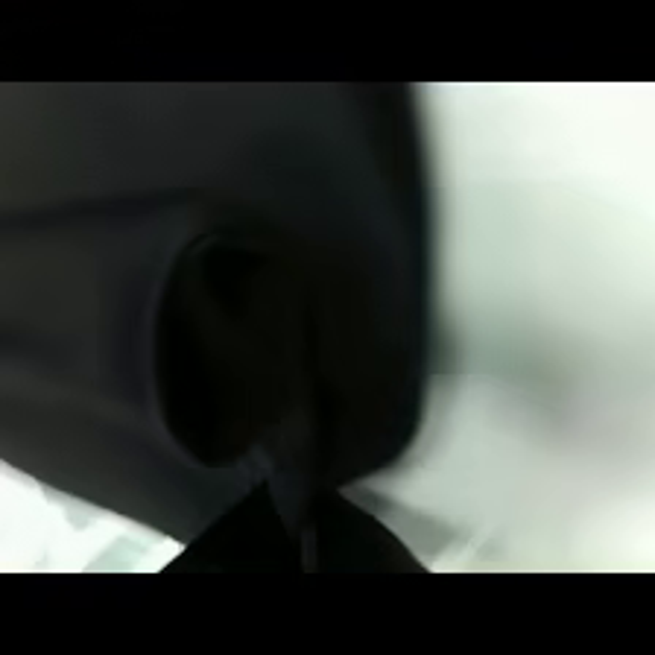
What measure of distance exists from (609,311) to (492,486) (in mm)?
58

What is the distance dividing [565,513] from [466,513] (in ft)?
0.090

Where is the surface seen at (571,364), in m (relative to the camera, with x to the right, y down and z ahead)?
(0.055, 0.000, 0.128)

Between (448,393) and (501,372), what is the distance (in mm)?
16

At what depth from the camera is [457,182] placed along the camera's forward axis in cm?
12.5

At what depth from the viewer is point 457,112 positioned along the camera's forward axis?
0.386 ft

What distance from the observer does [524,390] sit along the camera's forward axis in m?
0.140

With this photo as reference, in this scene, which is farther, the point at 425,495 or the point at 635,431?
the point at 425,495

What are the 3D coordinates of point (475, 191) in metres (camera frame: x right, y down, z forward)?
(0.035, -0.032, 0.123)

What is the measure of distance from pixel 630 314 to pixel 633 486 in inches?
1.58

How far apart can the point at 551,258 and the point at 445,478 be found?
70 millimetres

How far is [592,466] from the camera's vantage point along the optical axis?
5.46 inches

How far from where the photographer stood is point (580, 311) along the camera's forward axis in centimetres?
12.1

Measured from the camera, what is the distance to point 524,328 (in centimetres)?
13.2

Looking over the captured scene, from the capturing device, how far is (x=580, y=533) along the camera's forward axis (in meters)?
0.150

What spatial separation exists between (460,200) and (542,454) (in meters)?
0.059

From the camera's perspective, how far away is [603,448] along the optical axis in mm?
135

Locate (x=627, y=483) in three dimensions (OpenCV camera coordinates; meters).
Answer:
(0.070, 0.024, 0.137)

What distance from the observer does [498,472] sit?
157 mm
